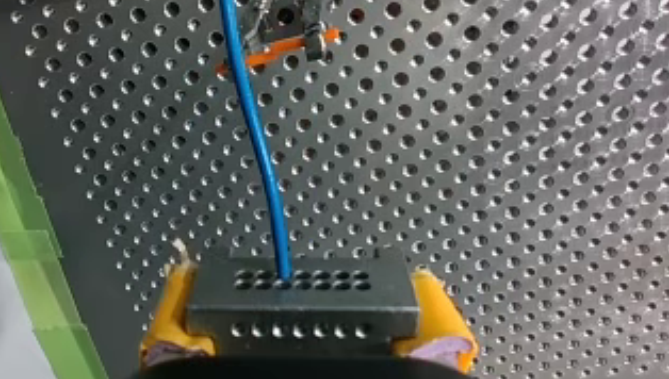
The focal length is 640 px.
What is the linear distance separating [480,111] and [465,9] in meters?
0.061

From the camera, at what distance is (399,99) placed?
0.377 metres

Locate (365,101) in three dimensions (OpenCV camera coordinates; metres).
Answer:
(0.018, -0.052, 0.378)

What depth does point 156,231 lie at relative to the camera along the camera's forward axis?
0.432 m

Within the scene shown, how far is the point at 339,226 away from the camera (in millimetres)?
426

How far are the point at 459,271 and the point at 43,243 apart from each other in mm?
290

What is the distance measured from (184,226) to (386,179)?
0.140 m

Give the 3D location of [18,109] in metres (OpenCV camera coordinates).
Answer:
(-0.196, -0.049, 0.388)

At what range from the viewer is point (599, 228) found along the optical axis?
42.0 centimetres

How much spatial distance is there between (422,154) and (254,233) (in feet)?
0.406

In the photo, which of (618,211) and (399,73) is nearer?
(399,73)

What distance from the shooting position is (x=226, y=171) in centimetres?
40.6

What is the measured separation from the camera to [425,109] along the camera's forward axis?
0.380m

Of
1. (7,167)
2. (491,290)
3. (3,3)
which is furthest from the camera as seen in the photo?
(491,290)

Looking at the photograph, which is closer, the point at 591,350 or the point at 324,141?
the point at 324,141

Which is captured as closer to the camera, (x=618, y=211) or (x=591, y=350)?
(x=618, y=211)

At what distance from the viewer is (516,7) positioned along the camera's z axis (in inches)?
13.73

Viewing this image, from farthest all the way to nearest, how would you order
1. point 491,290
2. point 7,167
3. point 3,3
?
1. point 491,290
2. point 7,167
3. point 3,3

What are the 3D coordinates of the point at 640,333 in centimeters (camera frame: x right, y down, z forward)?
(21.3, 10.1, 46.5)

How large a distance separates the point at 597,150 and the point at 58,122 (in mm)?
327

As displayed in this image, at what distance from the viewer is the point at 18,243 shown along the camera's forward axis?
44.2cm

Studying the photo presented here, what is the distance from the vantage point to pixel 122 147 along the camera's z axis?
1.327 feet

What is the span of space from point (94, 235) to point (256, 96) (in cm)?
15.9
